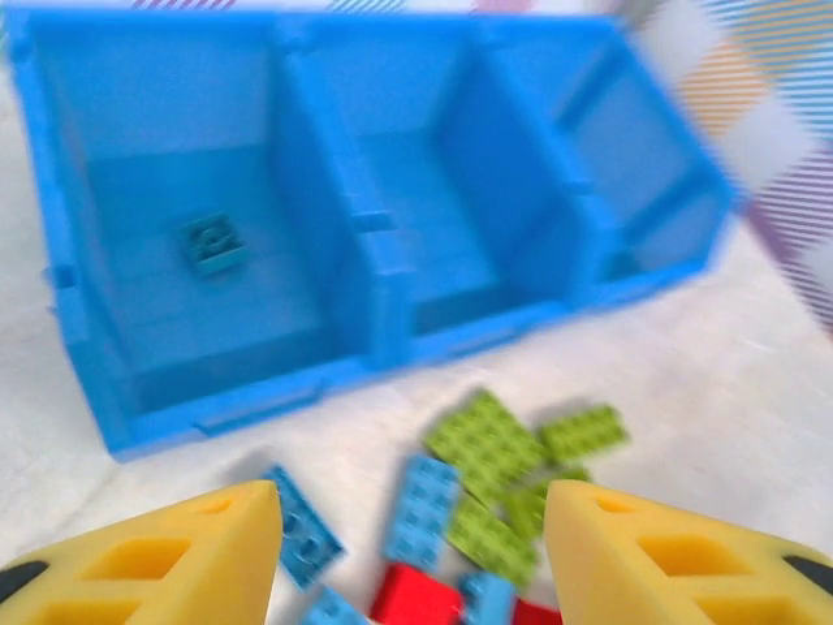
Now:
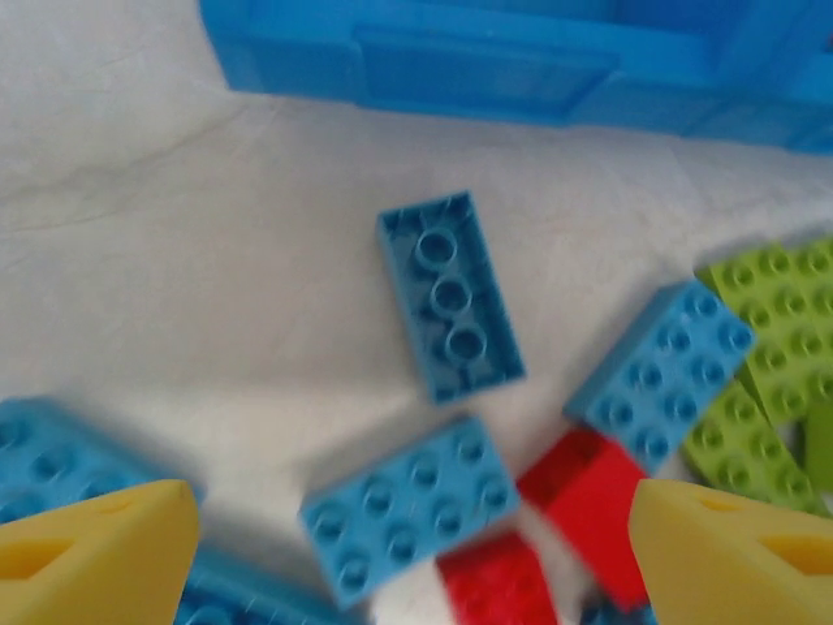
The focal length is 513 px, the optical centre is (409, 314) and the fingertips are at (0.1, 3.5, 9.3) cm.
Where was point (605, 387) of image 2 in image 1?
[392, 534]
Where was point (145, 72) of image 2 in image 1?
[49, 466]
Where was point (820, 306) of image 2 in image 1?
[487, 436]
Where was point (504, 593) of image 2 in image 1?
out of view
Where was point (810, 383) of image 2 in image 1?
[500, 481]
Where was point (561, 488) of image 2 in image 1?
[386, 605]
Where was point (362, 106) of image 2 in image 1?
[202, 441]
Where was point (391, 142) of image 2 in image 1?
[224, 443]
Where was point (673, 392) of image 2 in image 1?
[427, 521]
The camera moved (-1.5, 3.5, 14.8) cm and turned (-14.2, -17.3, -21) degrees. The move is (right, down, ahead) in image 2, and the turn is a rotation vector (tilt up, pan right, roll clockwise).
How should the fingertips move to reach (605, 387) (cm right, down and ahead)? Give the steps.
Match in image 1: (392, 534)
Lens distortion: small
Corrected for the turn = (392, 534) rotated by (14.2, 17.3, 21) degrees = (491, 408)
Parallax in x = 491 - 605 = -114 px
Pixels from centre = 491 - 409 = 82 px
Depth = (focal length * move right - pixels from centre * move ahead) / parallax = (513 * (-1.5) - 82 * 14.8) / (-114) = (-769.5 - 1213.6) / (-114) = -1983.1 / (-114) = 17.4 cm
Right of the camera = (x - centre x) * depth / focal length = (605 - 409) * 17.4 / 513 = 6.6 cm
Down from the camera = (y - centre y) * depth / focal length = (387 - 314) * 17.4 / 513 = 2.5 cm
From the fingertips = (right, down, depth) - fingertips = (6.6, 2.5, 17.4) - (0.1, 3.5, 9.3) = (6.5, -1.0, 8.1) cm
Would the fingertips close on that exact spot? no
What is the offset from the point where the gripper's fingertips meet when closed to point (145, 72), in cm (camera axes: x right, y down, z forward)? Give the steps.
Match in image 1: (49, 466)
Lens distortion: small
Corrected for the turn = (49, 466) rotated by (14.2, 17.3, 21) degrees = (242, 234)
Parallax in y = 234 - 72 = 162 px
Pixels from centre = 234 - 314 = -80 px
Depth = (focal length * move down - pixels from centre * move ahead) / parallax = (513 * 3.5 - (-80) * 14.8) / 162 = (1795.5 - (-1184)) / 162 = 2979.5 / 162 = 18.4 cm
Right of the camera ~ -9.6 cm
Down from the camera ~ -8.8 cm
From the fingertips = (right, down, depth) - fingertips = (-9.6, -8.8, 18.4) - (0.1, 3.5, 9.3) = (-9.7, -12.3, 9.1) cm
Would the fingertips close on that exact spot? no
